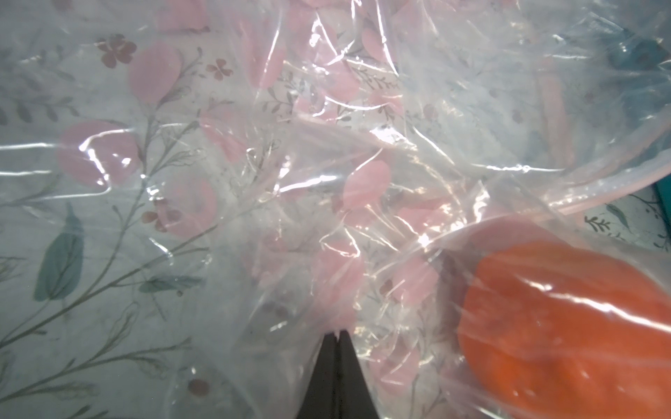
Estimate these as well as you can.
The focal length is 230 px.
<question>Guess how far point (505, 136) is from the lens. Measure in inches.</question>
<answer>6.7 in</answer>
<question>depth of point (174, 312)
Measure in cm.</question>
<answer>9.7 cm</answer>
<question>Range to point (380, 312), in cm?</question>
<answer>11.7 cm</answer>
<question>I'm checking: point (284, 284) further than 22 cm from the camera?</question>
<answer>no</answer>
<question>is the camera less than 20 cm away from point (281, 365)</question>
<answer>yes</answer>
